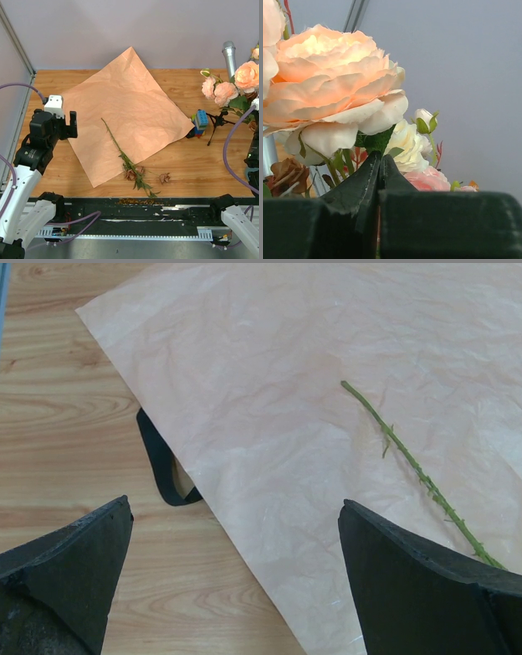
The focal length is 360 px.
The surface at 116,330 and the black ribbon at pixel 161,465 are 6.7 inches apart.
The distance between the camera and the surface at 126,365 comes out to 15.3 inches.
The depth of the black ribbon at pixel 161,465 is 14.1 inches.
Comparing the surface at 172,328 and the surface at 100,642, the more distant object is the surface at 172,328.
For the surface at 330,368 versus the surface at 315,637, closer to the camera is the surface at 315,637.
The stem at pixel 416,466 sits 13.9 inches from the camera.
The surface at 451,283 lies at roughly 16.4 inches from the camera.
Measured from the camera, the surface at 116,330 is 15.7 inches away.
